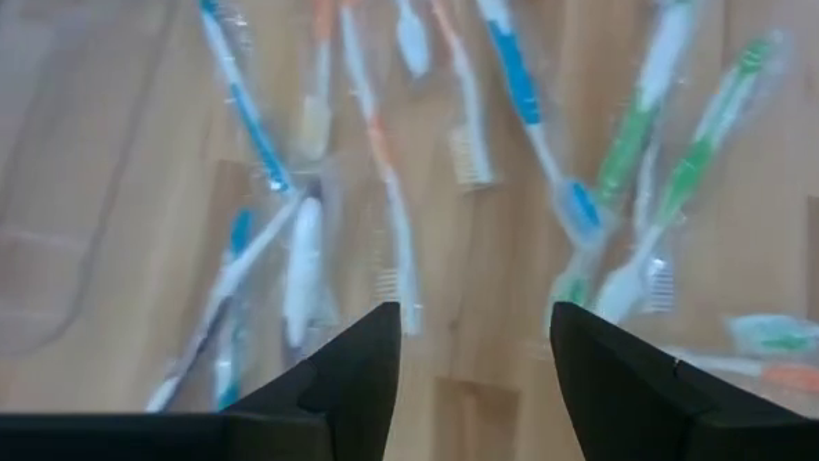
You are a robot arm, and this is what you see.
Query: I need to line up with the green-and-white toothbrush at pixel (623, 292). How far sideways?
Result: right by 7.4 cm
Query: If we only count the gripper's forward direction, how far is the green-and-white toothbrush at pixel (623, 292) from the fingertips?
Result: 9.2 cm
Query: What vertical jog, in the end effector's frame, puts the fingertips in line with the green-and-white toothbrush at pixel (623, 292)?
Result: down by 4.1 cm
